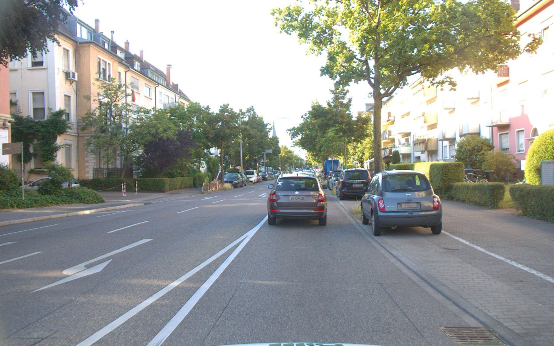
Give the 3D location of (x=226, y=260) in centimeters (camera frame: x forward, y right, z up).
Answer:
(816, -97, -151)

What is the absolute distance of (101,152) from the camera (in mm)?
40502

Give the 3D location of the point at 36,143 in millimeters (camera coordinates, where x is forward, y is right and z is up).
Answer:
(35549, -18722, 1931)

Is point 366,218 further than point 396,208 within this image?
Yes

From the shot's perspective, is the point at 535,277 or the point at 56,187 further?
the point at 56,187

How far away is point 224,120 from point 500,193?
31.4 metres

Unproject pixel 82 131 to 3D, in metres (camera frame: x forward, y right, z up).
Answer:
(38.72, -16.57, 3.05)

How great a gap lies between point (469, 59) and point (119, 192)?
3093 cm

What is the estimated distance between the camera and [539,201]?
13.2m

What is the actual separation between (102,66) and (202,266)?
125ft

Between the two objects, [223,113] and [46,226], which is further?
[223,113]

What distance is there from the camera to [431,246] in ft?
31.7

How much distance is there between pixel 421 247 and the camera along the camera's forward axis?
31.1ft

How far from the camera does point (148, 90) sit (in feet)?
187

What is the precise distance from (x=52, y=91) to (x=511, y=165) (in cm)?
3311

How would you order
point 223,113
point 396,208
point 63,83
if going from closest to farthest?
point 396,208 → point 63,83 → point 223,113

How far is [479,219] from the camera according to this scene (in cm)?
1366

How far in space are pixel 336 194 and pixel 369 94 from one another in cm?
1249

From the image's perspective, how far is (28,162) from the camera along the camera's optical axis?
35.5 metres

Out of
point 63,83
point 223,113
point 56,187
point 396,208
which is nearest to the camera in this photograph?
point 396,208

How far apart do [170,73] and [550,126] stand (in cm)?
5664

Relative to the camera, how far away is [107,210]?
2261 centimetres

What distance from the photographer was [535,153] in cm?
2319
